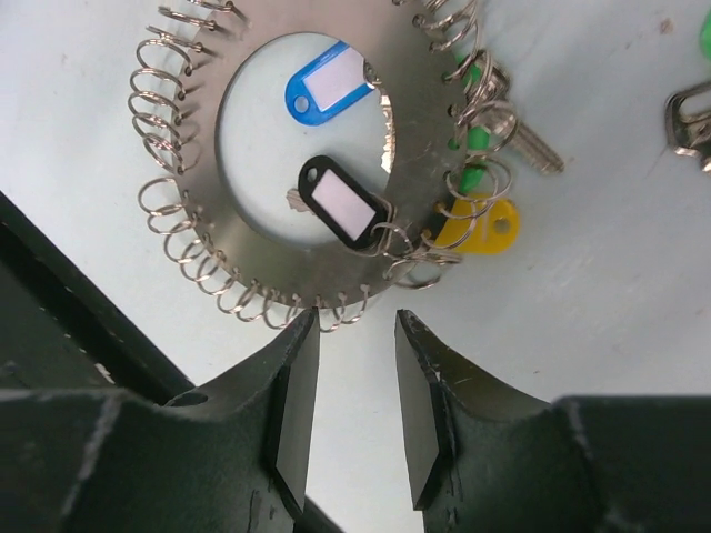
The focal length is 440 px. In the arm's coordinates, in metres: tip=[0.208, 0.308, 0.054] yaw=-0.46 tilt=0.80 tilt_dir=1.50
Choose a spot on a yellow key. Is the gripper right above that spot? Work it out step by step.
Yellow key: pixel (497, 228)
Where the gripper would land: (393, 293)
Offset right in the picture ≈ 0.042 m
Offset up in the picture ≈ 0.028 m
Picture right, in the arm's axes = (cos(yaw), sin(yaw)) = (cos(-0.46), sin(-0.46)) = (0.896, -0.444)
Picture up, in the arm's axes = (-sin(yaw), cos(yaw)) = (0.444, 0.896)
Move = offset right × picture right + offset up × picture up = 0.042 × (0.896, -0.444) + 0.028 × (0.444, 0.896) = (0.050, 0.006) m
New position = tip + move = (0.208, 0.308) + (0.050, 0.006) = (0.258, 0.314) m
Distance to move = √(0.050² + 0.006²) = 0.050 m
Lined up (within 0.02 m)? 0.050 ≥ 0.02, so no
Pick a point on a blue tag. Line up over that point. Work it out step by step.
Blue tag: pixel (329, 83)
Where the gripper would land: (393, 293)
Offset right in the picture ≈ -0.025 m
Offset up in the picture ≈ 0.087 m
Picture right, in the arm's axes = (cos(yaw), sin(yaw)) = (cos(-0.46), sin(-0.46)) = (0.896, -0.444)
Picture up, in the arm's axes = (-sin(yaw), cos(yaw)) = (0.444, 0.896)
Move = offset right × picture right + offset up × picture up = -0.025 × (0.896, -0.444) + 0.087 × (0.444, 0.896) = (0.016, 0.089) m
New position = tip + move = (0.208, 0.308) + (0.016, 0.089) = (0.224, 0.397) m
Distance to move = √(0.016² + 0.089²) = 0.090 m
Lined up to begin with (within 0.02 m)? 0.090 ≥ 0.02, so no
